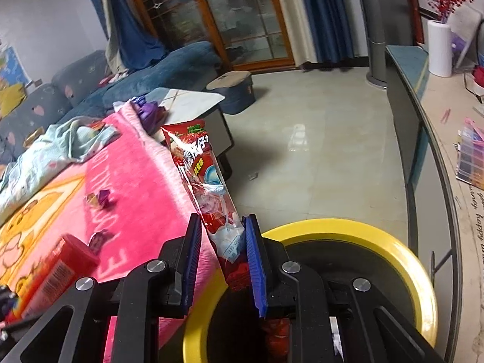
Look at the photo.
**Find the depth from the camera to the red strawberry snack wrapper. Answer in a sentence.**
The distance from the camera to the red strawberry snack wrapper comes out to 13.6cm.

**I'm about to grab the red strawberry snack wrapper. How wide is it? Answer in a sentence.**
A gripper closing on the red strawberry snack wrapper needs an opening of about 1.9cm.

